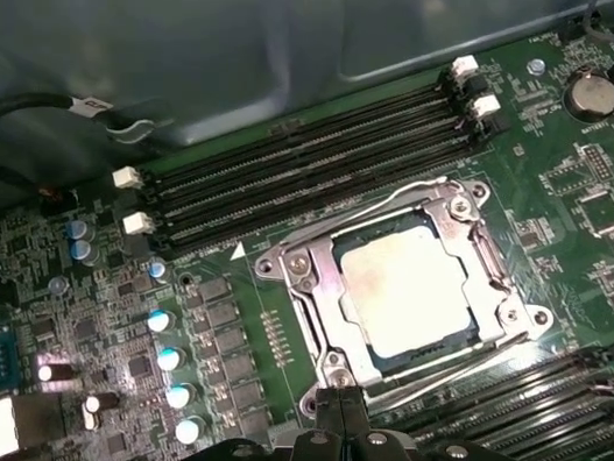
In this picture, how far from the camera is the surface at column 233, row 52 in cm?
16.4
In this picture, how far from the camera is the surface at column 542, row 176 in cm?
19.6
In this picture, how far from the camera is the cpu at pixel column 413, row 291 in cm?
17.5
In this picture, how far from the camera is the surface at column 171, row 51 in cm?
15.4
